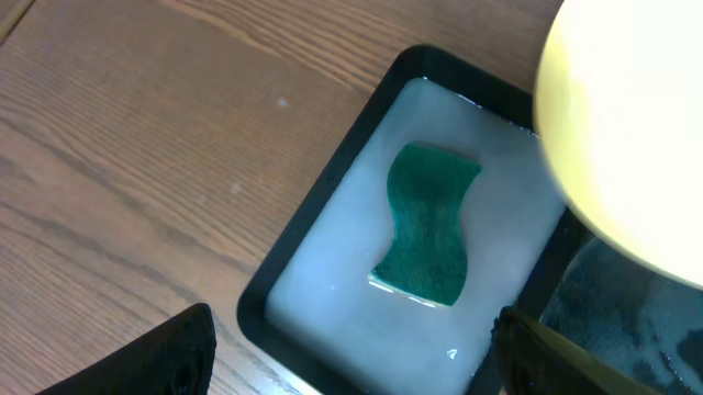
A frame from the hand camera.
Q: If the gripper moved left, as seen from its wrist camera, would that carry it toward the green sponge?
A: no
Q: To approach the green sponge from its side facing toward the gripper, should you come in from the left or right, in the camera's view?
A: left
